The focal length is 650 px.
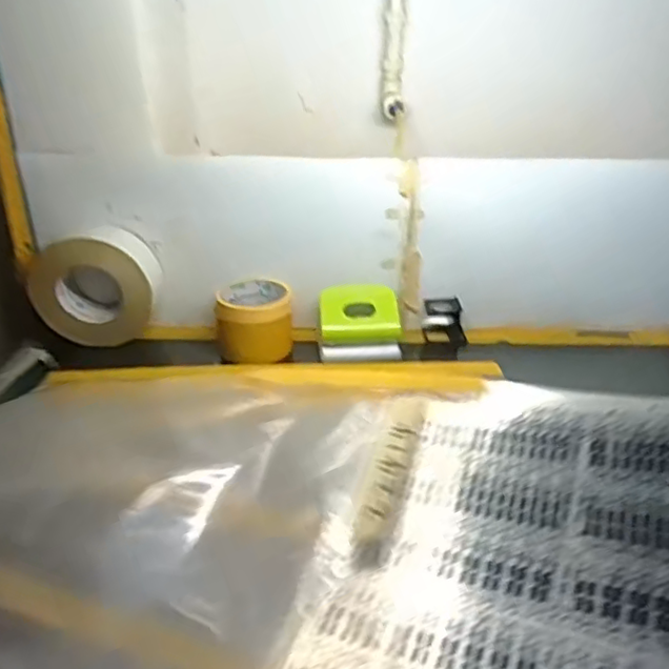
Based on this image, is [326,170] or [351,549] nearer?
[351,549]

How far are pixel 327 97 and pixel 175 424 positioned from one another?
0.607 meters

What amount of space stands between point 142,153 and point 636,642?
72.0cm

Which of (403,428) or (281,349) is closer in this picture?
(403,428)

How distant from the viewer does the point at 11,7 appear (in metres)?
0.707

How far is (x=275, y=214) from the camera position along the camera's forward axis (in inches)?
32.80

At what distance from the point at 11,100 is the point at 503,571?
716 mm

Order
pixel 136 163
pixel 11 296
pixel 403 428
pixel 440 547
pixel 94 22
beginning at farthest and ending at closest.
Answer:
pixel 11 296 > pixel 136 163 > pixel 94 22 > pixel 403 428 > pixel 440 547

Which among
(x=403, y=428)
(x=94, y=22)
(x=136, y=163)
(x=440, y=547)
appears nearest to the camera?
(x=440, y=547)

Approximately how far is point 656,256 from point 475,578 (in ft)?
2.102

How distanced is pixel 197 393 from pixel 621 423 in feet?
1.035

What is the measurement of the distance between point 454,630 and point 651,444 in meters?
0.168

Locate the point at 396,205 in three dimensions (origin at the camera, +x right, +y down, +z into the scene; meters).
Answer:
(0.076, -0.160, 0.799)

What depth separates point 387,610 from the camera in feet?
1.204

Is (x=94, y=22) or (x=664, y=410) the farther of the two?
(x=94, y=22)

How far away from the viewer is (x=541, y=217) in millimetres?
874

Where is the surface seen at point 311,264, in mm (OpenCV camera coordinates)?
(-29, -91, 847)

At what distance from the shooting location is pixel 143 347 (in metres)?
0.878

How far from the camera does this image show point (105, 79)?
0.760 meters

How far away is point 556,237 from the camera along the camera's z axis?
0.882 meters

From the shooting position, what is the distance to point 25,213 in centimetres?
79.4

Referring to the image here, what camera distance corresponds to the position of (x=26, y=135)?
76.5cm

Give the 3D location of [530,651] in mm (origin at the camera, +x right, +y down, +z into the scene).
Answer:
(103, 166, 338)
